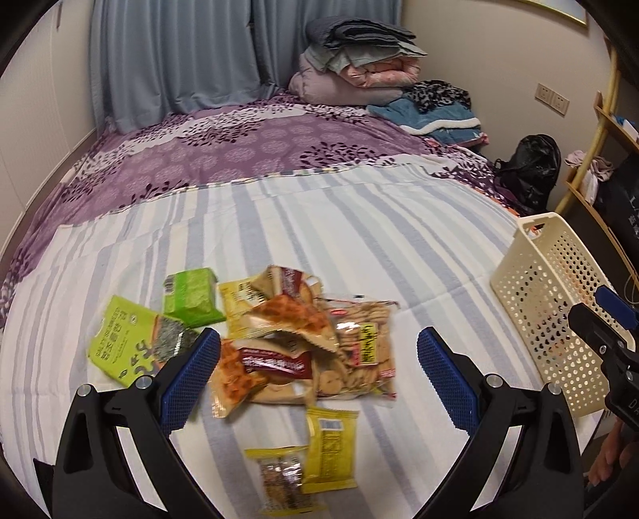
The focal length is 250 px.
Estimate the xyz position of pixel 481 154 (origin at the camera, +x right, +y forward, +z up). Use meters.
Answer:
(0.860, 0.983, 0.559)

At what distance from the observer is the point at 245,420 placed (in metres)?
0.180

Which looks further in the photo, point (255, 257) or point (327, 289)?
point (255, 257)

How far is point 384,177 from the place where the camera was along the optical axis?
2.030 ft

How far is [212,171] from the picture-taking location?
1.984ft

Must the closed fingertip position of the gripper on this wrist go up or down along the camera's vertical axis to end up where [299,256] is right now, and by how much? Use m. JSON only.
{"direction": "up", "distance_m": 0.041}

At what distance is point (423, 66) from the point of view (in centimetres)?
105.8

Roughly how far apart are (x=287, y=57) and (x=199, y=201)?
1185 mm

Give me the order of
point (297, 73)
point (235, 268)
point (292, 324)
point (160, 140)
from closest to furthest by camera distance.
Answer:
point (292, 324) → point (235, 268) → point (160, 140) → point (297, 73)

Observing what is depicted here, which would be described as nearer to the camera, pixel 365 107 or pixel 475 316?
pixel 475 316

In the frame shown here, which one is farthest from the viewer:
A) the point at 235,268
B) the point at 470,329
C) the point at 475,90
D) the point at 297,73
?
the point at 297,73

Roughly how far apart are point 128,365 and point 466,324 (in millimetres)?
365

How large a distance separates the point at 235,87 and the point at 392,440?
4.841 feet

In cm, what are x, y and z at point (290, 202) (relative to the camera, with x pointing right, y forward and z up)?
(-4.4, 41.2, 10.2)

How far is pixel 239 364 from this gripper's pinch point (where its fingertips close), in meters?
0.094

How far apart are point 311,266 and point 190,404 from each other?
23.9cm

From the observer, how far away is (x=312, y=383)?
0.182 m

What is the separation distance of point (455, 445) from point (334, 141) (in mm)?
866

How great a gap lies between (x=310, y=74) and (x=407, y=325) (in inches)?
51.43

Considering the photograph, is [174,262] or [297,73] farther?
[297,73]

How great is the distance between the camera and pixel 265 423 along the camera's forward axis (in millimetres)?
180

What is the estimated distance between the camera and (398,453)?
0.523ft

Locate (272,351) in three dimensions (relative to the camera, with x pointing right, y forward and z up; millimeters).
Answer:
(-36, 190, -73)

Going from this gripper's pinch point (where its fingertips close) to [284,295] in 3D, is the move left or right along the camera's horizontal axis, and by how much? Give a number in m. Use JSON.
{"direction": "left", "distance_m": 0.025}

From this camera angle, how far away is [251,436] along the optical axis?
0.170 m

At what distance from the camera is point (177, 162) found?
2.096 ft

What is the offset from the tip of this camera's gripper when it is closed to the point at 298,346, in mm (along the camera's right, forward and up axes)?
(-15, 70, -38)
